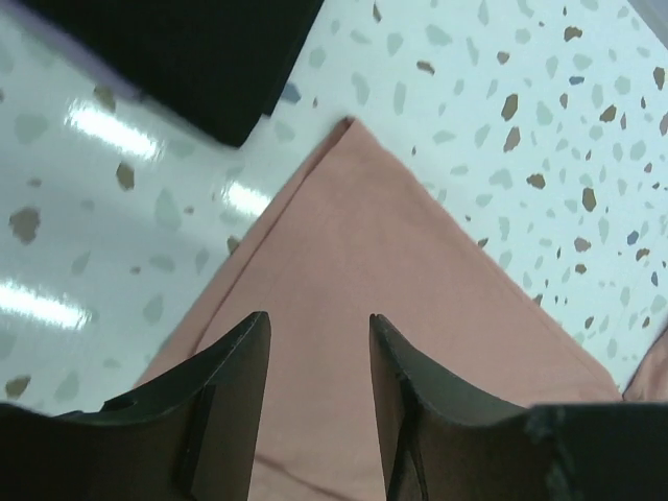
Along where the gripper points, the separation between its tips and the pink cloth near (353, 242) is 0.097 meters.
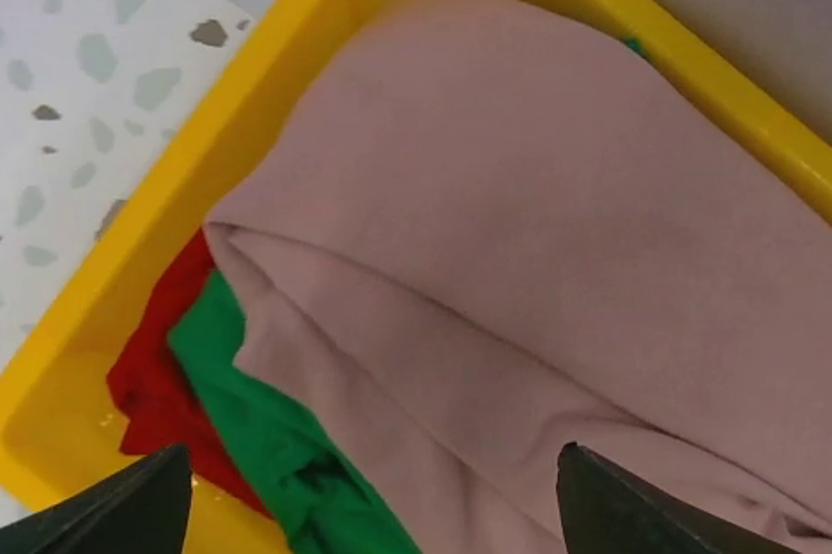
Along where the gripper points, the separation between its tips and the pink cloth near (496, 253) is 0.068 meters.
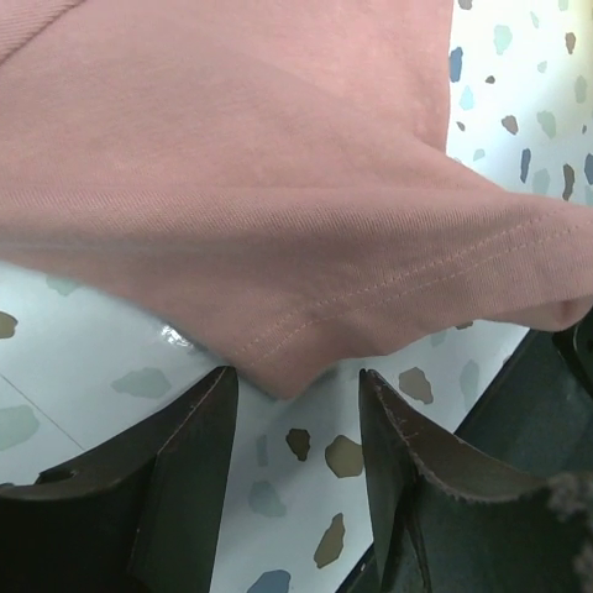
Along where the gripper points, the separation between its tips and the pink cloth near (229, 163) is 0.041 meters.
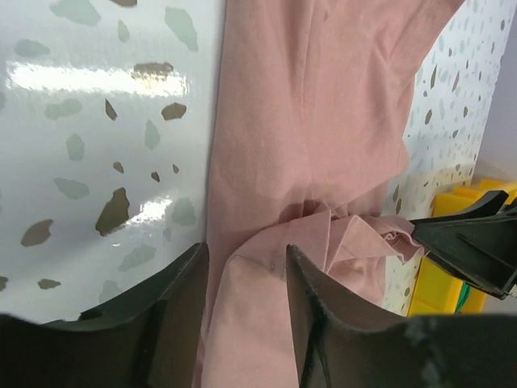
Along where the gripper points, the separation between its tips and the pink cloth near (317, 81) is 0.118 meters.
